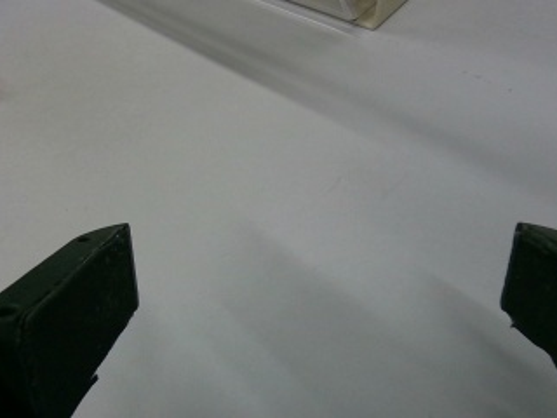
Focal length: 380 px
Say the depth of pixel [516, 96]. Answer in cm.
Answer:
15.6 centimeters
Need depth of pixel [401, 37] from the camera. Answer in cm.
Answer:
18.8 centimeters
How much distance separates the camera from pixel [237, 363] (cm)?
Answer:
11.9 centimeters
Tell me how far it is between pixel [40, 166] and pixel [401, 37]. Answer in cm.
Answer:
18.9 centimeters
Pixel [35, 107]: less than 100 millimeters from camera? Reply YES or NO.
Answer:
NO
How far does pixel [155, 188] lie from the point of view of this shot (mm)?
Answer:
163 millimeters
